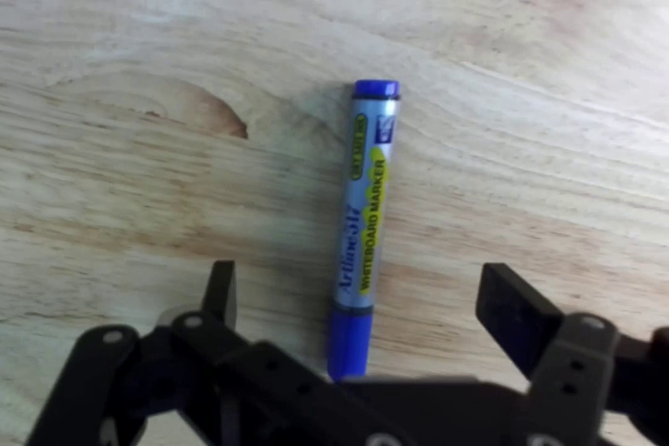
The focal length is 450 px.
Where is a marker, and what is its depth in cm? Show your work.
Location: (375, 95)
Opposite edges: (340, 228), (382, 232)
Span in pixels = sqrt((382 - 340)^2 + (232 - 228)^2) = 42 px
Physical span: about 1.7 cm
Depth = focal length * physical span / span in pixels = 450 * 1.7 / 42 = 18.2 cm
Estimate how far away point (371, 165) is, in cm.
17.4
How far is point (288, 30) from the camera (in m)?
0.172
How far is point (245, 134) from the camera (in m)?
0.181
